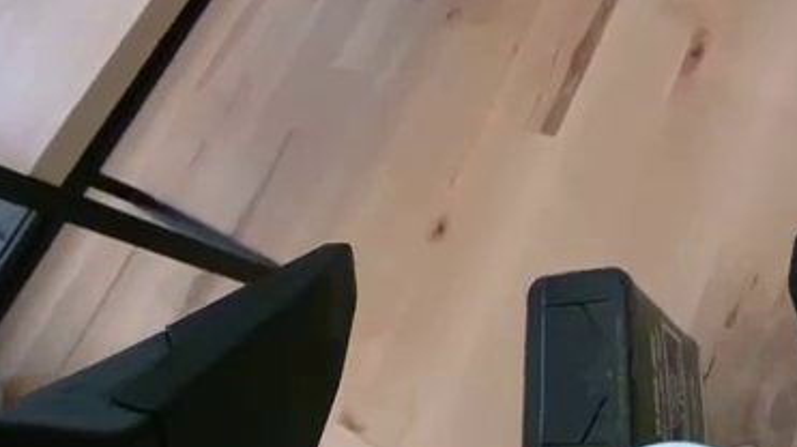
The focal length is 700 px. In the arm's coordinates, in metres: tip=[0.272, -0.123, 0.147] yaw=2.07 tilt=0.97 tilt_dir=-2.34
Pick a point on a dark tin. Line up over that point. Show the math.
Dark tin: pixel (604, 377)
Where the gripper would land: (730, 435)
Error right in the image ≈ -0.019 m
Error up in the image ≈ 0.003 m
Image right, in the arm's axes = (cos(yaw), sin(yaw)) = (cos(2.07), sin(2.07)) = (-0.479, 0.878)
Image up, in the arm's axes = (-sin(yaw), cos(yaw)) = (-0.878, -0.479)
Move = error right × image right + error up × image up = -0.019 × (-0.479, 0.878) + 0.003 × (-0.878, -0.479) = (0.006, -0.018) m
Target = tip + move = (0.272, -0.123) + (0.006, -0.018) = (0.278, -0.141) m
Distance to move = √(0.006² + (-0.018)²) = 0.019 m
Lined up before the move (within 0.02 m)? 0.019 < 0.02, so yes
